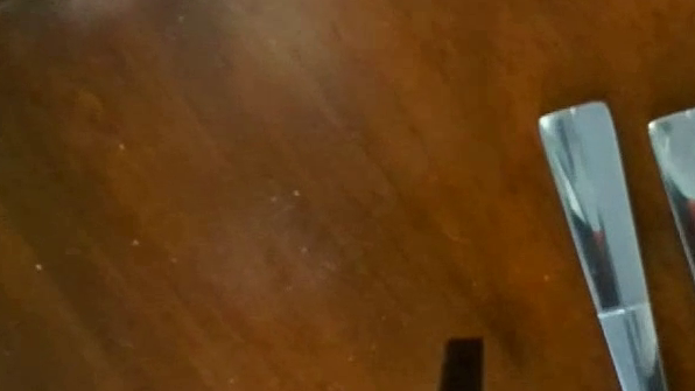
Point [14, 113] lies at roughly 20 centimeters from the camera.
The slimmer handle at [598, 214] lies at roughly 18 centimeters from the camera.
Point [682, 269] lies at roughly 18 centimeters from the camera.
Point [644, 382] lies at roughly 18 centimeters from the camera.
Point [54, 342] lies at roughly 20 centimeters from the camera.
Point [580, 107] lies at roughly 18 centimeters from the camera.
